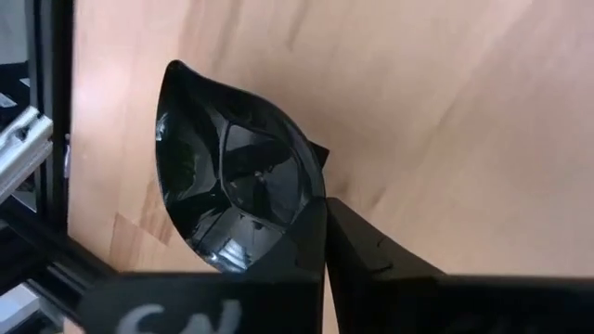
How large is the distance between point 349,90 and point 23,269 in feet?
0.88

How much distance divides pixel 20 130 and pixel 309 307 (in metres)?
0.23

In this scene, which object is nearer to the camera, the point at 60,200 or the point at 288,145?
the point at 288,145

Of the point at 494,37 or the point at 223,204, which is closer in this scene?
the point at 494,37

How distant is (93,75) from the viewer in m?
0.17

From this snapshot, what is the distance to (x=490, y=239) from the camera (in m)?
0.13

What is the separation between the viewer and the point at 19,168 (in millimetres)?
185

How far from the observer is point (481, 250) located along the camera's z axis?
0.423 feet

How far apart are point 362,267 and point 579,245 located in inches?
4.19

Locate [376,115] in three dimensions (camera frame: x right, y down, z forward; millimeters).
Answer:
(32, -21, 123)

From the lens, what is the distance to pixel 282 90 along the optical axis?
132 millimetres

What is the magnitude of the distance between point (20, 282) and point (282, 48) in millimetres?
259

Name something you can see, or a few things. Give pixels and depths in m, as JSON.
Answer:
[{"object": "leaf-shaped plate", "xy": [233, 172], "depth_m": 0.121}]

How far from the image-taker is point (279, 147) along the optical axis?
115mm

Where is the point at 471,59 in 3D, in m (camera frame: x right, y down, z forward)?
(0.061, -0.037, 0.104)

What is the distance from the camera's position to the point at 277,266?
6.1cm

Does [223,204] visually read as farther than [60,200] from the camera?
No

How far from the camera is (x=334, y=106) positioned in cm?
12.7
